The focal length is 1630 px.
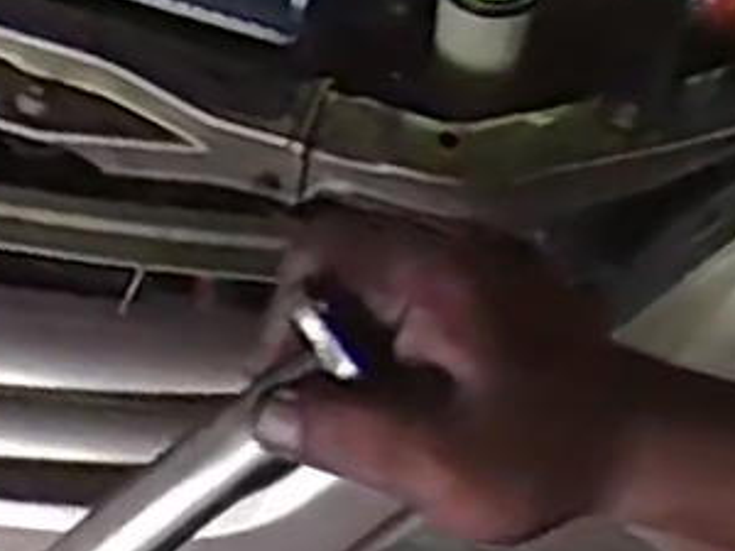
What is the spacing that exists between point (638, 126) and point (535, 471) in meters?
0.374

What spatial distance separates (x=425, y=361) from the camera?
1.465 feet

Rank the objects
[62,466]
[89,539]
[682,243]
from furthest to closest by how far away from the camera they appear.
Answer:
[62,466], [682,243], [89,539]

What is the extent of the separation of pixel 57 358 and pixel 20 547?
0.411ft

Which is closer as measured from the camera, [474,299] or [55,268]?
[474,299]

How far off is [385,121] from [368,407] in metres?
0.373

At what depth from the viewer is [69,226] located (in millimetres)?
795

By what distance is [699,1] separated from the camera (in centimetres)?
87.7

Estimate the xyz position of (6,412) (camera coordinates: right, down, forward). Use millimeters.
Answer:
(-184, 70, 828)

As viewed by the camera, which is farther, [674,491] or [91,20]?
[91,20]

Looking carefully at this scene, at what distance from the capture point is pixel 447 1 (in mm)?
803

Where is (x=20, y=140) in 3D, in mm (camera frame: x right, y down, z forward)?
(-175, -68, 812)

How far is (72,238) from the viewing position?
794 mm

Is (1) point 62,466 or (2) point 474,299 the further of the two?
(1) point 62,466

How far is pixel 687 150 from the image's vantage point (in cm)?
78.8

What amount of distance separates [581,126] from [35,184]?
0.271 m

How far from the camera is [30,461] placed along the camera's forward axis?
0.841 meters

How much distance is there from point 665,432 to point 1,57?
477 millimetres

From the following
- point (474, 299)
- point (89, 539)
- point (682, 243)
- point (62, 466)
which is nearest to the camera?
point (474, 299)

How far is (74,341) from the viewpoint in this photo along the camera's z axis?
31.89 inches

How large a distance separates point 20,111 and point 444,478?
448mm

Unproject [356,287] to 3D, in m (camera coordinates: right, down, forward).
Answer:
(-0.003, 0.003, 0.460)

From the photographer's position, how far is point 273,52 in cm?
82.0
